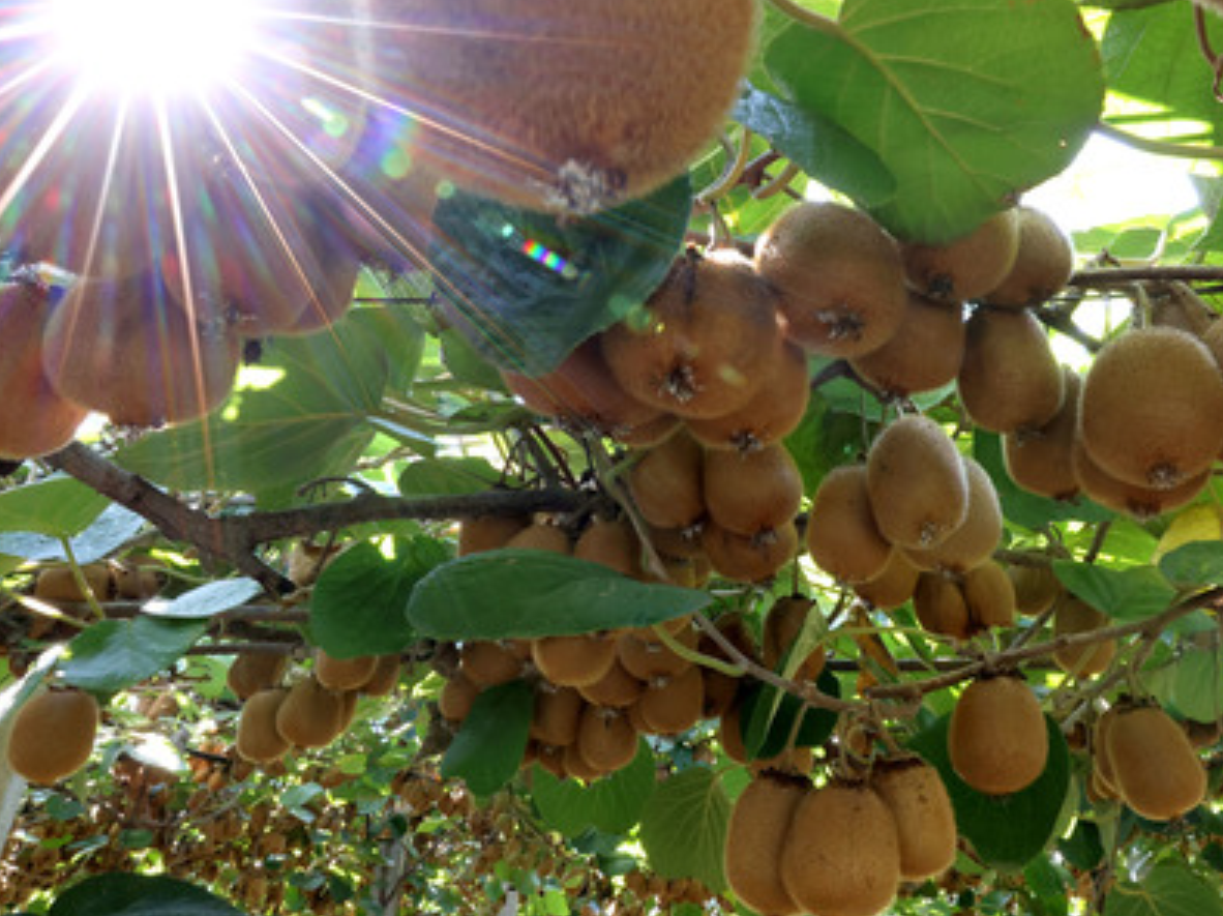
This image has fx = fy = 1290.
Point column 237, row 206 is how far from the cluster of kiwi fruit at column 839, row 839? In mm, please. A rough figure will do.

396

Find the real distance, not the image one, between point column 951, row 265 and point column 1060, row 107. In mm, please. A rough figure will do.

79

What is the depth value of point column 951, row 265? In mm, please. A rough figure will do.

441

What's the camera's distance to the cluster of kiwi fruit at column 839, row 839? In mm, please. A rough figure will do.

604

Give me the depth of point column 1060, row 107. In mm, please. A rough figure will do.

377

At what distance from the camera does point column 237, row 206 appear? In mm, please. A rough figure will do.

380

